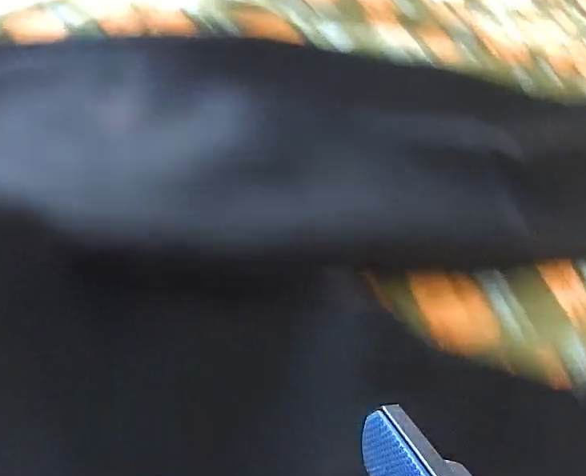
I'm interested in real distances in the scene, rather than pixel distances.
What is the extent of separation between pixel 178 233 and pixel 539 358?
19.0cm

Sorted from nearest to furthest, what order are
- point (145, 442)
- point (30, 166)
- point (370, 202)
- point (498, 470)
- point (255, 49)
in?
point (145, 442)
point (498, 470)
point (30, 166)
point (370, 202)
point (255, 49)

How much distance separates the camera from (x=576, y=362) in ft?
0.769

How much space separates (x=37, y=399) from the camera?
0.156 m

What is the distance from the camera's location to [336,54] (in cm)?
32.0

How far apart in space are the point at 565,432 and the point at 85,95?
1.038 feet

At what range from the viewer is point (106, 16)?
0.312 meters

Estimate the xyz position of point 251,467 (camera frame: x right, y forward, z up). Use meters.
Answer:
(-0.011, 0.163, -0.081)

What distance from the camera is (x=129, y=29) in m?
0.307

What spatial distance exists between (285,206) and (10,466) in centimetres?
15.7

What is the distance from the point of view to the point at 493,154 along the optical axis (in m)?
0.261

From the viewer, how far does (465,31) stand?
399mm

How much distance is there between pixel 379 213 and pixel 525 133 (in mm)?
137

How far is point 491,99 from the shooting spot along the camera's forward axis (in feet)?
1.177

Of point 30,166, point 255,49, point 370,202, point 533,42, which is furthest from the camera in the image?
point 533,42

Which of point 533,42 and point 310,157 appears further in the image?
point 533,42

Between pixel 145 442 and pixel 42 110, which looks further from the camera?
pixel 42 110

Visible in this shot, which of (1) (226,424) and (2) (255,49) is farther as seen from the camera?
(2) (255,49)

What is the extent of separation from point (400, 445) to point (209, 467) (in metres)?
0.089

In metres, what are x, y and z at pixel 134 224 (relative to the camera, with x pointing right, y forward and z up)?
(-0.062, 0.189, 0.006)

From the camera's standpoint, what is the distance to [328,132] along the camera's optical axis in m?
0.276

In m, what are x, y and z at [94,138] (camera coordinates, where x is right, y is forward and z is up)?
(-0.100, 0.238, 0.053)

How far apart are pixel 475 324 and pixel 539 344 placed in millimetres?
44
